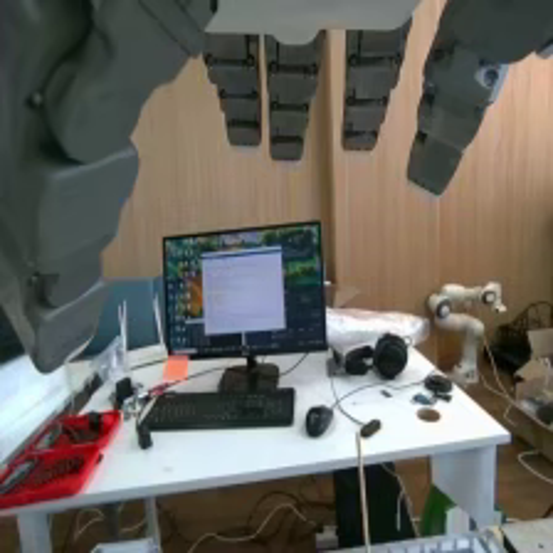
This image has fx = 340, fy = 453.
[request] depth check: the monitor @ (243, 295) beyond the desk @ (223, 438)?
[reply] yes
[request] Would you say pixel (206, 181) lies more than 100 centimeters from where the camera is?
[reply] yes
